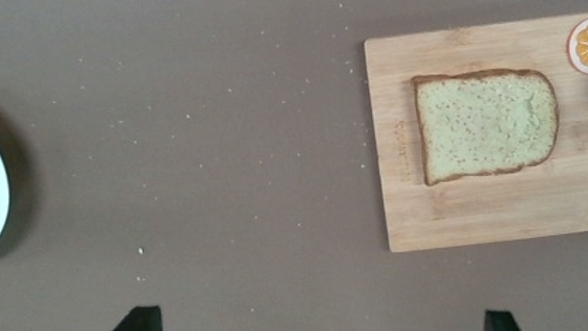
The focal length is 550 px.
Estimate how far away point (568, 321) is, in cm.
64.5
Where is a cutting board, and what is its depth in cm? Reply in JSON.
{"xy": [556, 196], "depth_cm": 59.1}
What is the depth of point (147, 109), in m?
0.59
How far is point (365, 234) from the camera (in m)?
0.62
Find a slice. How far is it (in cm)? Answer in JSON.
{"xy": [488, 121], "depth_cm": 55.9}
